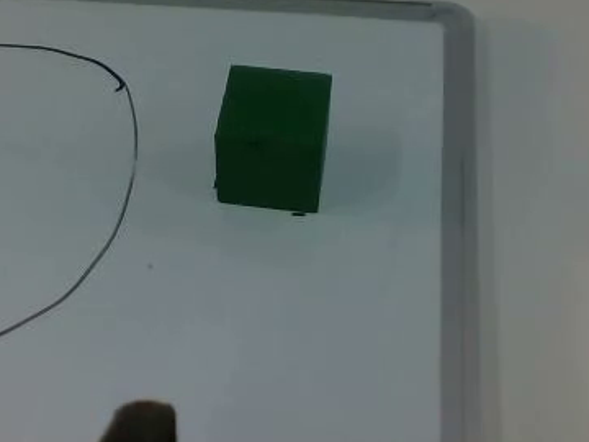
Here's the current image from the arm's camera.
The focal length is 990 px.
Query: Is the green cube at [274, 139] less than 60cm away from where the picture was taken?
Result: yes
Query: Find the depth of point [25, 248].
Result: Depth: 47cm.
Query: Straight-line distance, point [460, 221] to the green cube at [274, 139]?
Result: Just about 10cm.
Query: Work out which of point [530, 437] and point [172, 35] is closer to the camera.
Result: Point [530, 437] is closer to the camera.
